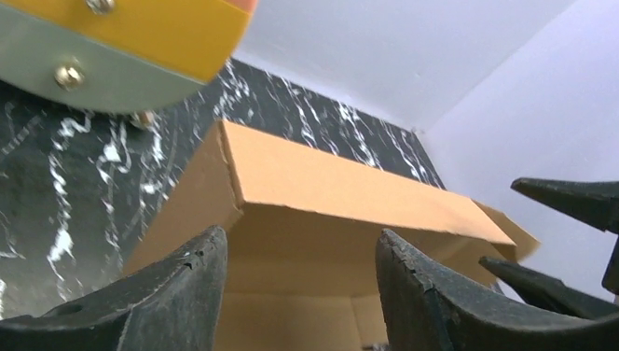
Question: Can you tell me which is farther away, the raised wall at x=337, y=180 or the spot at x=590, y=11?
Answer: the spot at x=590, y=11

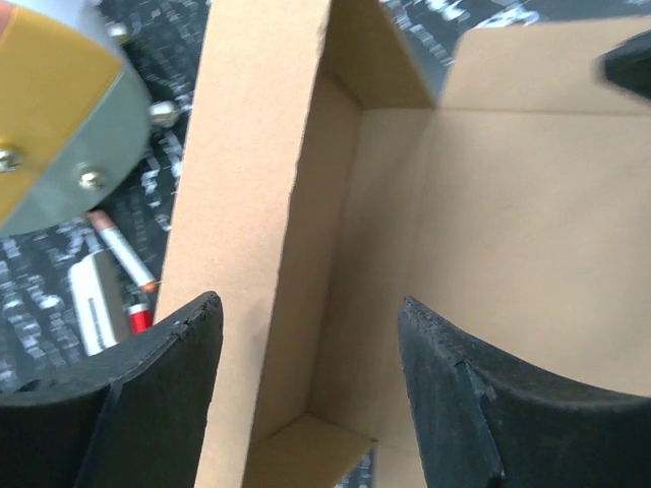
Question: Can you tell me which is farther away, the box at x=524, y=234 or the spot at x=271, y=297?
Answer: the box at x=524, y=234

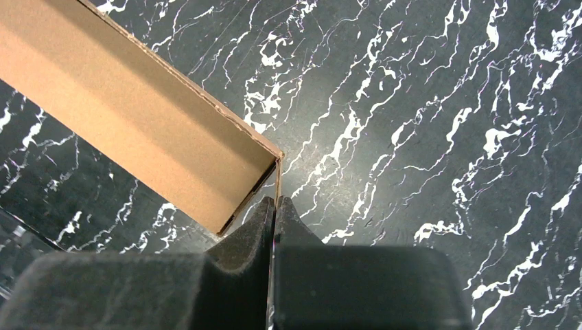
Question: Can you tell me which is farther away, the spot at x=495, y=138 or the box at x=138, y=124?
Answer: the spot at x=495, y=138

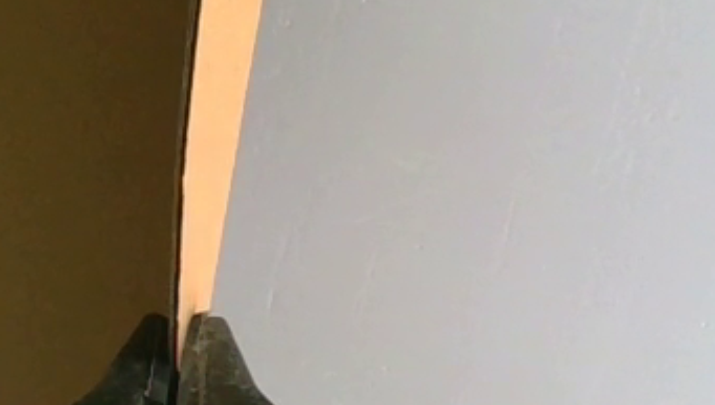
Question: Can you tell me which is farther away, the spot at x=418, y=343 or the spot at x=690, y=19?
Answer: the spot at x=418, y=343

